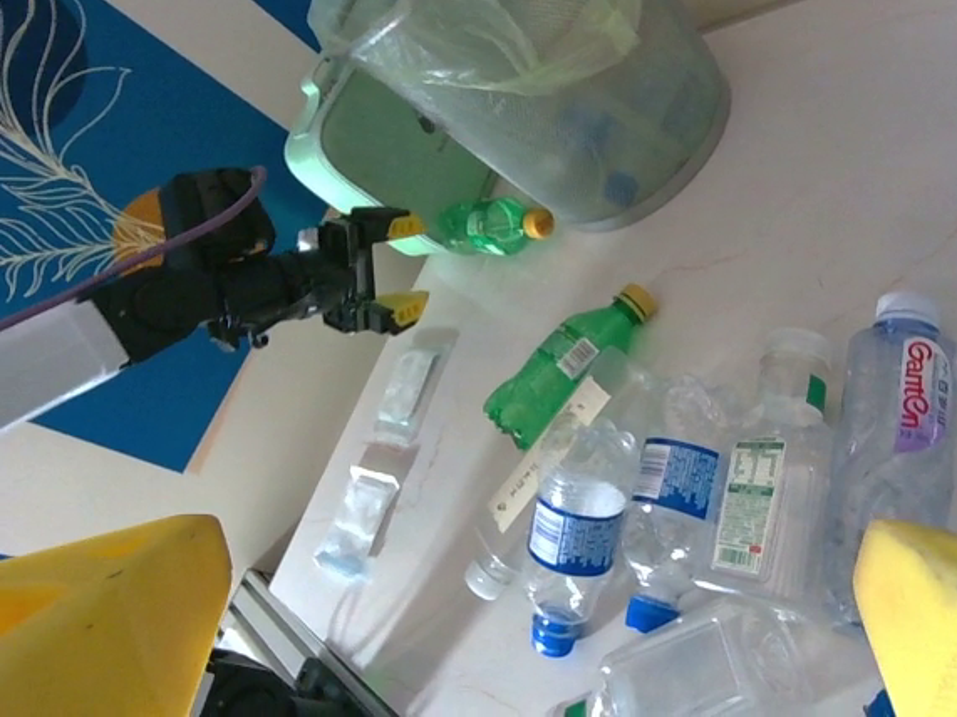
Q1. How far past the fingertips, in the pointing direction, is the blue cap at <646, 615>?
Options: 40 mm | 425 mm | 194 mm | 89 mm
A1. 194 mm

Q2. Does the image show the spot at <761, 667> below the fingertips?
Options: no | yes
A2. yes

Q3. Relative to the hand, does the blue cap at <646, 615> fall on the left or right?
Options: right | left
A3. right

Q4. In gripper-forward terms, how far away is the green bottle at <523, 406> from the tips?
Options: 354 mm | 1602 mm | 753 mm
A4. 354 mm

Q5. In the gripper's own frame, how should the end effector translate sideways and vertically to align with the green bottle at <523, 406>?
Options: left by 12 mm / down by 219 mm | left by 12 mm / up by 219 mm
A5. left by 12 mm / down by 219 mm

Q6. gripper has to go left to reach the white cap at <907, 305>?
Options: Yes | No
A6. No

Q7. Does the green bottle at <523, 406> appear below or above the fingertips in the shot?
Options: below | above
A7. above

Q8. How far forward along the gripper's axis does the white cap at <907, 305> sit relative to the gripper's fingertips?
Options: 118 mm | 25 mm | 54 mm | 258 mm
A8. 258 mm

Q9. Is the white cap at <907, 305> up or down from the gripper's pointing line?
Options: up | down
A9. down

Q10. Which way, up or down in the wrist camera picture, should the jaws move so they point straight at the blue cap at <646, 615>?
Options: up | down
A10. down

